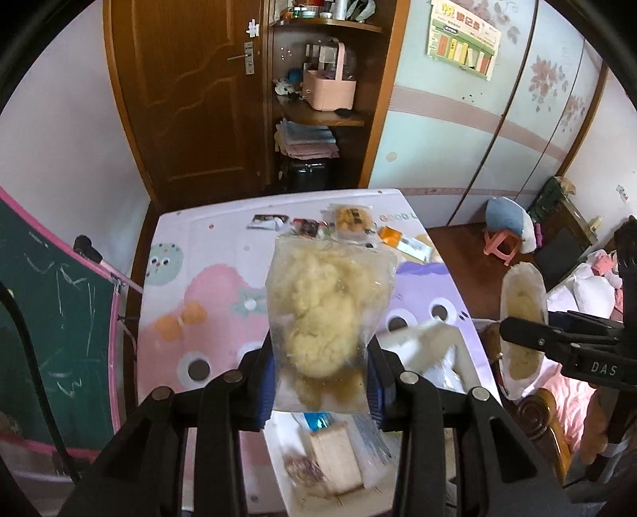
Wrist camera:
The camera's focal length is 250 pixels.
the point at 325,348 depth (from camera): 0.093 metres
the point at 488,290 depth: 1.308 metres
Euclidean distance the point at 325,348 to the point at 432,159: 1.218 metres
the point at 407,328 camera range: 0.333 metres
